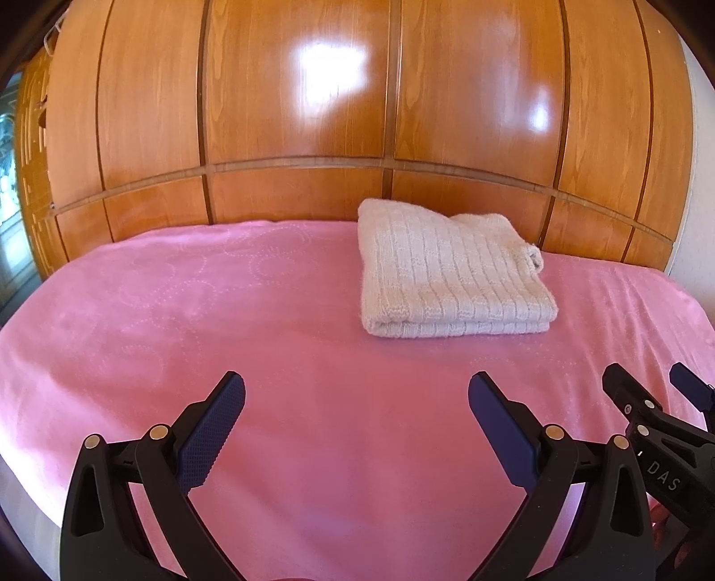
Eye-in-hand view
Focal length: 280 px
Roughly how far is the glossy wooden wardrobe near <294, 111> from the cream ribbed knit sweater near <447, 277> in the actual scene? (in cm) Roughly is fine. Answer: 41 cm.
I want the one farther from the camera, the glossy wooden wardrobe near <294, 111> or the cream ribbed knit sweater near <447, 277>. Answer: The glossy wooden wardrobe.
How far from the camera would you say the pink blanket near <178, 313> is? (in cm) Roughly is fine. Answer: 29 cm.
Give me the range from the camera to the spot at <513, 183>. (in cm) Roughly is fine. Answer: 48 cm.
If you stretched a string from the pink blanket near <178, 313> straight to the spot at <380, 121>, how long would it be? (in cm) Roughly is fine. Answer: 45 cm.
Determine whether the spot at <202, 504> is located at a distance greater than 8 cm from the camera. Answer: Yes.
